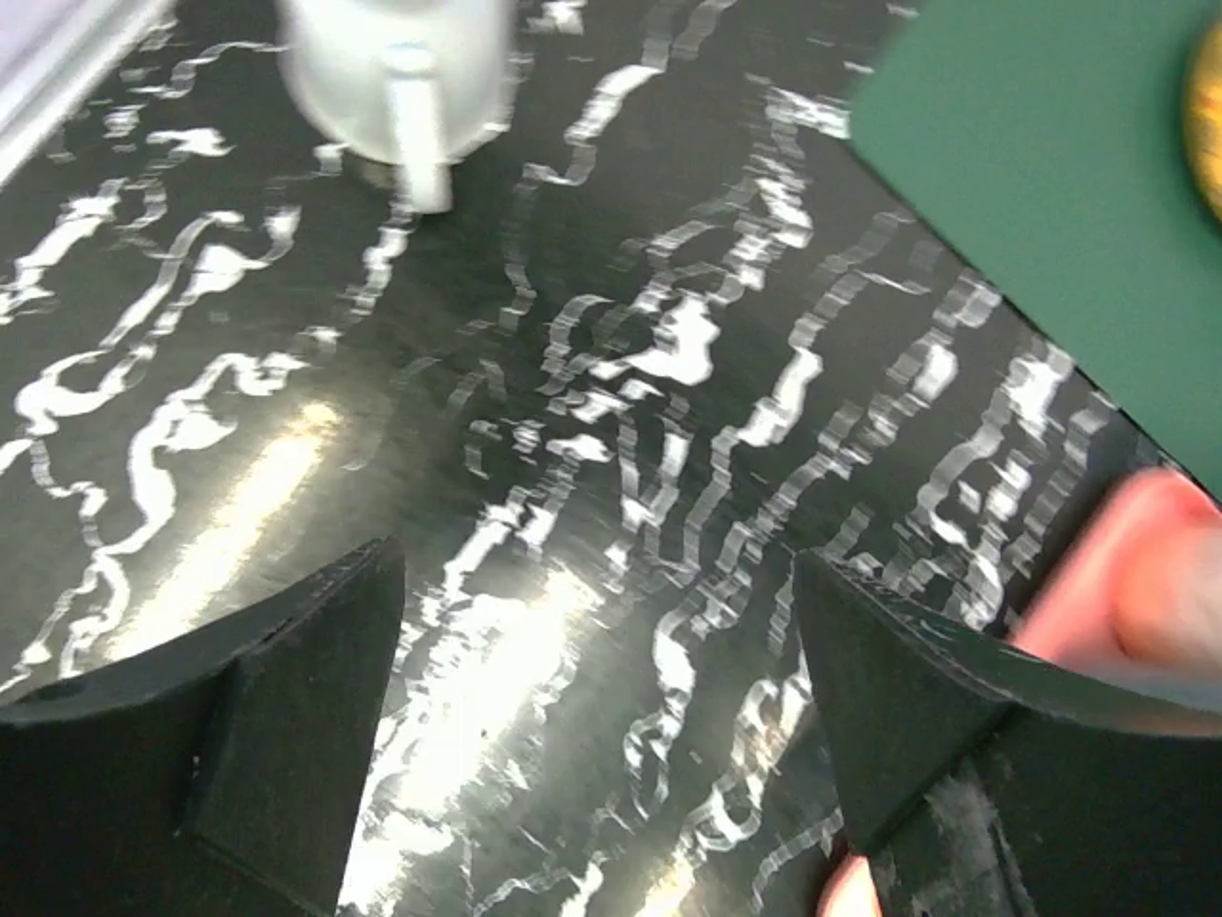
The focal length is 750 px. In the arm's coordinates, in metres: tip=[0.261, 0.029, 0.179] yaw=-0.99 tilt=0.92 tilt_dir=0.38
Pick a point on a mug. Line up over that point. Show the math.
Mug: pixel (401, 81)
Spot straight below the gripper: (505, 521)
Offset right in the picture ≈ -0.045 m
Offset up in the picture ≈ 0.142 m
Picture right, in the arm's axes = (cos(yaw), sin(yaw)) = (cos(-0.99), sin(-0.99)) = (0.549, -0.836)
Picture up, in the arm's axes = (-sin(yaw), cos(yaw)) = (0.836, 0.549)
Move = offset right × picture right + offset up × picture up = -0.045 × (0.549, -0.836) + 0.142 × (0.836, 0.549) = (0.094, 0.116) m
Target = tip + move = (0.261, 0.029) + (0.094, 0.116) = (0.355, 0.145) m
Distance to move = √(0.094² + 0.116²) = 0.149 m
Lined up to begin with (within 0.02 m)? 0.149 ≥ 0.02, so no
